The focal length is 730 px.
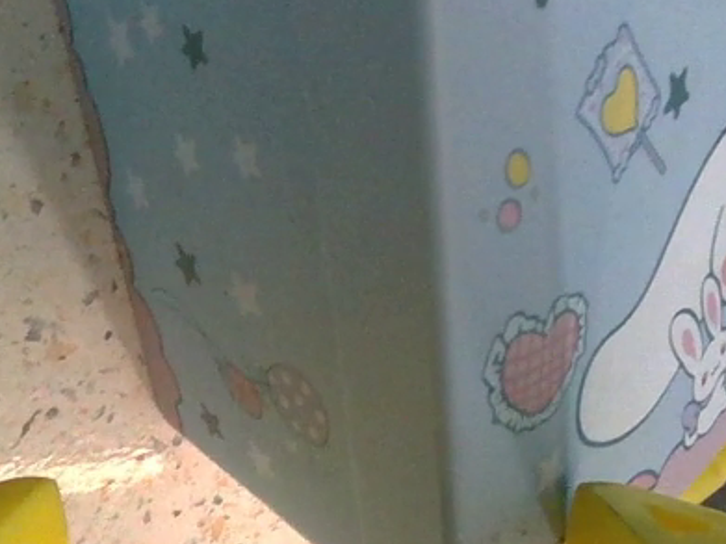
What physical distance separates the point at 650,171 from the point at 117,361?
93 mm

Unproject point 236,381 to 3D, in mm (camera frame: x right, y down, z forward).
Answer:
(-18, 16, 103)

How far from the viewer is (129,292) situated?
0.125m

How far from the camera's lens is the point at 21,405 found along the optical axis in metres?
0.117

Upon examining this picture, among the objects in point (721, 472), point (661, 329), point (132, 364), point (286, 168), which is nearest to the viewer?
point (286, 168)

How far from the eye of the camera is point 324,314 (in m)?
0.078

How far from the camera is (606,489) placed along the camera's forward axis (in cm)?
8.8

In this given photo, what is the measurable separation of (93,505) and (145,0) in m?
0.095

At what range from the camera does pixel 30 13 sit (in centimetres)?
10.2

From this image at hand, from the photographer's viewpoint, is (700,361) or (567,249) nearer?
(567,249)

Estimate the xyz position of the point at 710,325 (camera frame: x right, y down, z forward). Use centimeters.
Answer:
(5.2, 0.8, 11.2)

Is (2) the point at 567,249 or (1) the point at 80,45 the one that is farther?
(1) the point at 80,45

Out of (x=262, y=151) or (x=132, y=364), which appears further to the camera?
(x=132, y=364)

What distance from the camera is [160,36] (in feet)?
0.271

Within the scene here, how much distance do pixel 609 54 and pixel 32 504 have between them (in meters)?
0.080

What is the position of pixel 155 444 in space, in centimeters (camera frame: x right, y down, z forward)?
(-4.1, 3.4, 13.9)

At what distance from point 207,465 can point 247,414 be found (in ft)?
0.171

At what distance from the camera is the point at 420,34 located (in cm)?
5.4

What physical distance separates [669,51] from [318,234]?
4.3cm

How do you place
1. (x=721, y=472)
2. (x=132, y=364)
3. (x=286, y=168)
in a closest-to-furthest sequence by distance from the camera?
1. (x=286, y=168)
2. (x=132, y=364)
3. (x=721, y=472)

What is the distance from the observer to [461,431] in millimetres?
71

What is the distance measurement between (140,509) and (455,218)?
0.108m

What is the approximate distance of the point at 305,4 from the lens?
0.062 meters
